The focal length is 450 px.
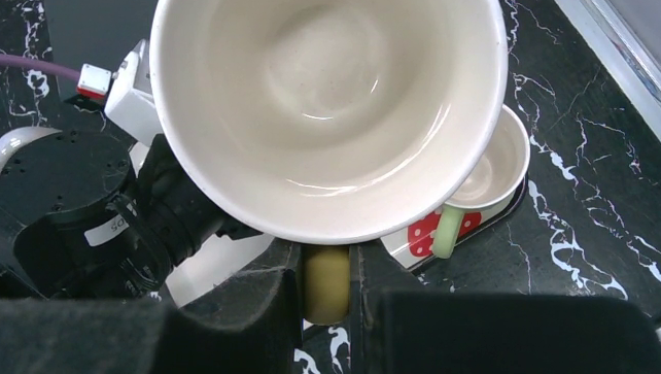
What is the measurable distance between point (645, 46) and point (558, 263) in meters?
0.23

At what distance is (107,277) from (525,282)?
1.054ft

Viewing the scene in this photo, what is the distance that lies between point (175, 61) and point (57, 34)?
0.49 metres

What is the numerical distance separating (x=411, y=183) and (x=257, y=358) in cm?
6.4

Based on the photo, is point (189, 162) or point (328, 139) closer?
point (189, 162)

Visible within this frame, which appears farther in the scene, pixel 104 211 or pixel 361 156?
pixel 104 211

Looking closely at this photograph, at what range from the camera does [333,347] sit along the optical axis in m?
0.41

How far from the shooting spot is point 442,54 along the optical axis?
11.3 cm

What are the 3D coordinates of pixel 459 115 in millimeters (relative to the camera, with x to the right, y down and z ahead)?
(32, -18, 108)

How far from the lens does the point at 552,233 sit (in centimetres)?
38.1

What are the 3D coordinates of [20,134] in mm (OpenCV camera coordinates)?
(-285, -49, 421)

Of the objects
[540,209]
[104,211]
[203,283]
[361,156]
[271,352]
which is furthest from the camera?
[203,283]

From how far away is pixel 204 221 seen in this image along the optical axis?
0.31 meters

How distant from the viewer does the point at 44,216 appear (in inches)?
8.22

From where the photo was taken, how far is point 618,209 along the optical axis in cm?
37.0

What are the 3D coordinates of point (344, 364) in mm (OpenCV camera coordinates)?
(13, 161, 410)

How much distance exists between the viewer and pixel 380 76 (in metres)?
0.13

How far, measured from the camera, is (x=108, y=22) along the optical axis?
0.48 metres

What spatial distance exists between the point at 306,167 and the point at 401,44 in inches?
1.69

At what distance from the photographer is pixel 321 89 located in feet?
0.43

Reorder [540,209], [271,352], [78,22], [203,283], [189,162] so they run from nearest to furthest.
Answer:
1. [271,352]
2. [189,162]
3. [540,209]
4. [203,283]
5. [78,22]

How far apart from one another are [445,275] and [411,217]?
1.028 feet

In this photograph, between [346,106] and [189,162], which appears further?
[346,106]
